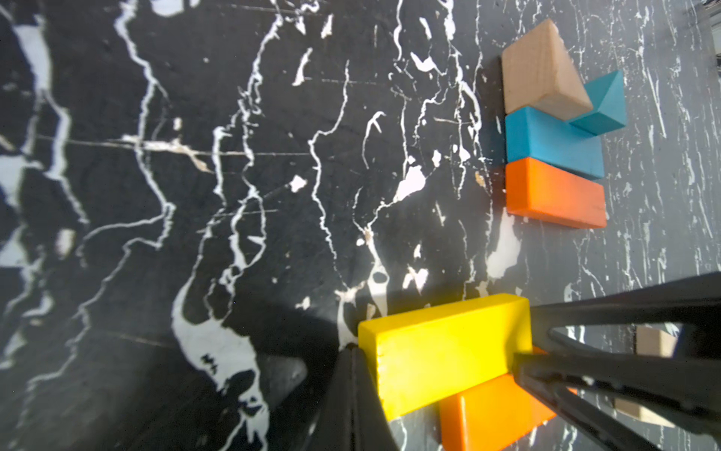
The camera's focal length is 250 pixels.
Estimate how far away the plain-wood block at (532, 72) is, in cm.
14.6
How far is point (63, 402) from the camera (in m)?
0.066
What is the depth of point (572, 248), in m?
0.181
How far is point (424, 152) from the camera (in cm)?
12.8
